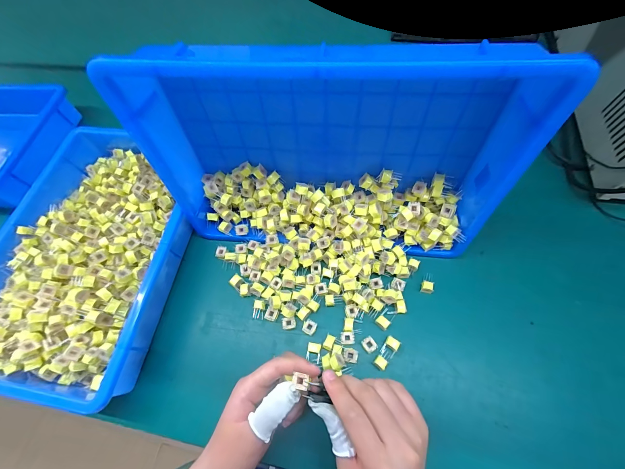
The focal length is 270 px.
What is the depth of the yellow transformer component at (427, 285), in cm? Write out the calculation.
Opposite edges: (428, 273), (428, 293)
Actual size ≈ 2.7 cm
Size in the image = 293 - 273 = 20 px
Distance = focal length · actual size / size in the image = 270 · 2.7 / 20 = 36.5 cm
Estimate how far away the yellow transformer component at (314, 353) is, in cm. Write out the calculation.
Opposite edges: (317, 343), (314, 363)
Actual size ≈ 2.5 cm
Size in the image = √((317 - 314)² + (363 - 343)²) = 20 px
Distance = focal length · actual size / size in the image = 270 · 2.5 / 20 = 33.8 cm
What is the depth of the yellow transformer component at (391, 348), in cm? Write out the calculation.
Opposite edges: (395, 338), (384, 357)
Actual size ≈ 2.6 cm
Size in the image = √((395 - 384)² + (357 - 338)²) = 22 px
Distance = focal length · actual size / size in the image = 270 · 2.6 / 22 = 31.9 cm
